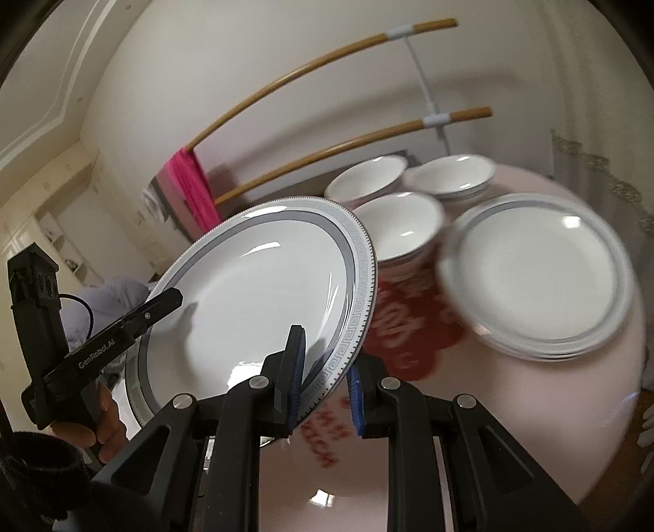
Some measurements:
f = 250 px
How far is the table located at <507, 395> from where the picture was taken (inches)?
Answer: 4.8 inches
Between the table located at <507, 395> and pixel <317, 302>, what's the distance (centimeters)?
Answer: 14.9 centimeters
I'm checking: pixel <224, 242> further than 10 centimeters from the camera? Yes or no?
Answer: yes
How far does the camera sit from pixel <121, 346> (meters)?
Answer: 0.131 meters
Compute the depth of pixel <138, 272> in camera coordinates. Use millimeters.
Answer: 2853 millimeters
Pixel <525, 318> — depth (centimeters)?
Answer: 14.1 centimeters
